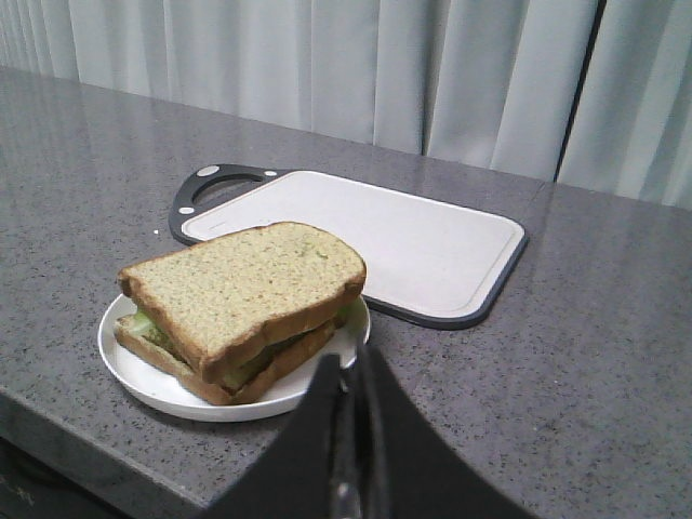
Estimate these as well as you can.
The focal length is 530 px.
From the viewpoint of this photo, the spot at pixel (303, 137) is 33.8 inches away.
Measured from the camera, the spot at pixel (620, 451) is 12.4 inches away.
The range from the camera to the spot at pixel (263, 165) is 28.6 inches.
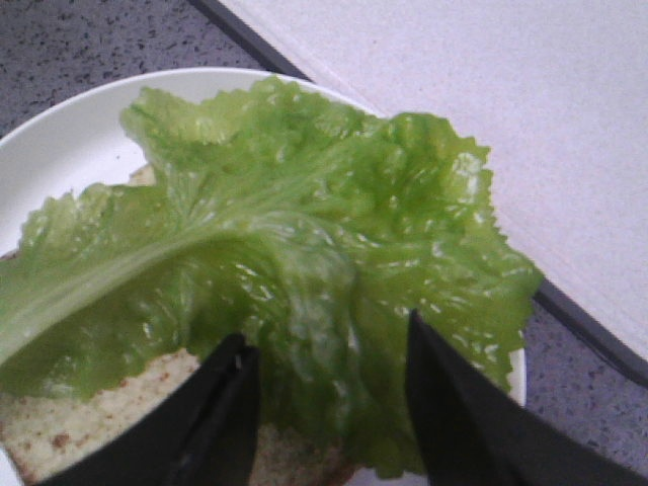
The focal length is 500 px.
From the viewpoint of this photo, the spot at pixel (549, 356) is 6.8 inches away.
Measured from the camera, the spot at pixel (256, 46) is 7.9 inches away.
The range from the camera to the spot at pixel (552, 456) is 2.6 inches.
